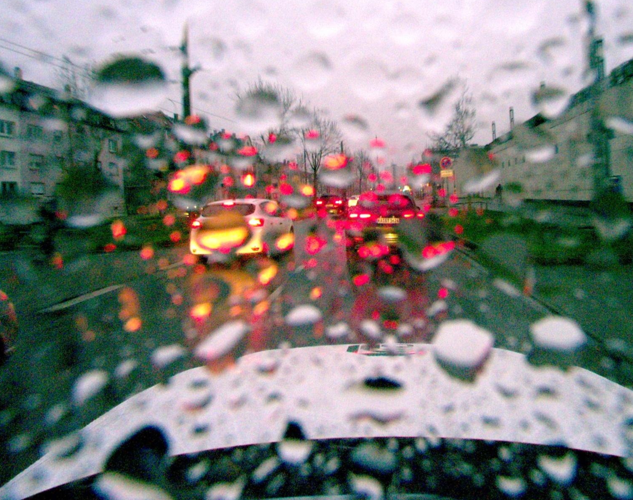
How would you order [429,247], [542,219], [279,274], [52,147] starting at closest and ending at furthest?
[429,247] < [279,274] < [542,219] < [52,147]

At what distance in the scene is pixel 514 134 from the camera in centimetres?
3474

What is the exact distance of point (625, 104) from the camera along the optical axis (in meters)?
15.8

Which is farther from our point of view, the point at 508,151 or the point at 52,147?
the point at 52,147

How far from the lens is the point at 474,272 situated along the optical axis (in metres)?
7.41

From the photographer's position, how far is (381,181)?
8.31 meters

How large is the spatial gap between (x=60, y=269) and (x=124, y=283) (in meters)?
5.15

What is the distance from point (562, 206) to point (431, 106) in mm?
11293

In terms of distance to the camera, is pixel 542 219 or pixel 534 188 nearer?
pixel 542 219

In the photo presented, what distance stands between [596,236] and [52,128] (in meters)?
57.4

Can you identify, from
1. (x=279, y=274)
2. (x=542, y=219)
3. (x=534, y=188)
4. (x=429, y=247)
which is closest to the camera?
(x=429, y=247)

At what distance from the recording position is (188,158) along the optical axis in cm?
1529

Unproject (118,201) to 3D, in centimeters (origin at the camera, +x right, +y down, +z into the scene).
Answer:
(-2715, -716, 6121)

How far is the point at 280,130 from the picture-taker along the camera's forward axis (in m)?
24.2

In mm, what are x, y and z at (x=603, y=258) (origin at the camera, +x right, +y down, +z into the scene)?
(5209, 190, 6853)

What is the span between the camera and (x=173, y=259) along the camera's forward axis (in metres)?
9.28

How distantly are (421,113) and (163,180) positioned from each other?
11.9m

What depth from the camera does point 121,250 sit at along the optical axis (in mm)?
13122

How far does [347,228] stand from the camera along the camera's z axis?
8.50 metres

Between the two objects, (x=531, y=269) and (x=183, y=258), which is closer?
(x=531, y=269)

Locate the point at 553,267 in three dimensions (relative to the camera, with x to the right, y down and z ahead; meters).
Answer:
(4.29, 0.34, 6.97)

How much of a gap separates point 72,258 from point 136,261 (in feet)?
8.01

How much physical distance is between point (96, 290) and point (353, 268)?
177 inches
